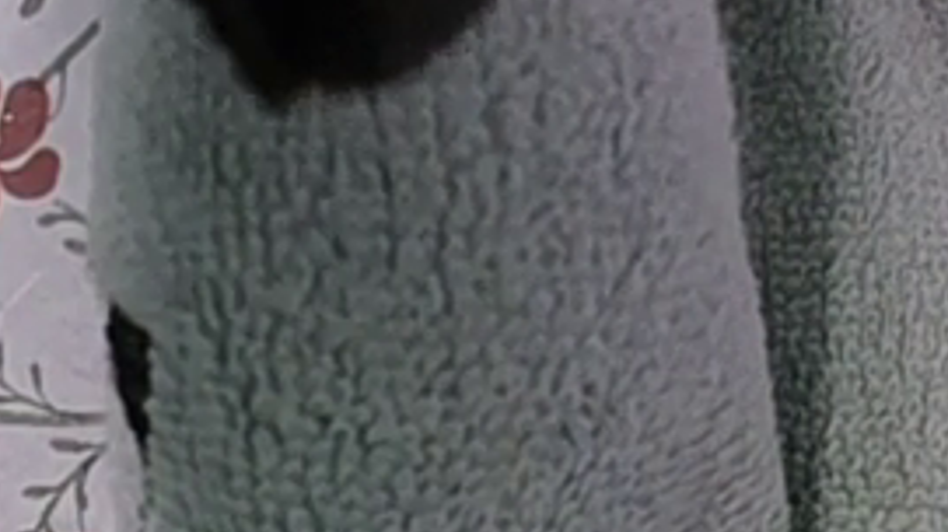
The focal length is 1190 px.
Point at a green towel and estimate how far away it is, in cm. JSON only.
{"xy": [463, 530], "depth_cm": 6.6}
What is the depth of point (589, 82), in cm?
6.6
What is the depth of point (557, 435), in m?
0.066
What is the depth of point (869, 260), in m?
0.095
